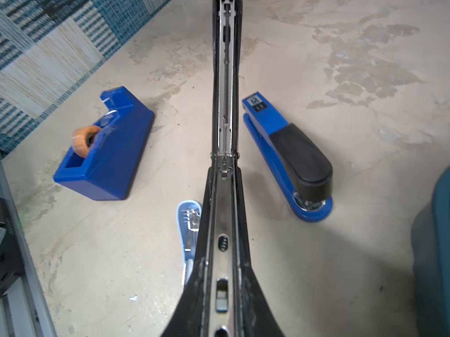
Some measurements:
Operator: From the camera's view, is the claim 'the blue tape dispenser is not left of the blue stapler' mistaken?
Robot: yes
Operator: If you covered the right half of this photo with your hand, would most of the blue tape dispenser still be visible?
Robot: yes
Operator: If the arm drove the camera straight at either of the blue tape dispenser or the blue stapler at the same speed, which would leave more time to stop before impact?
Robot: the blue tape dispenser
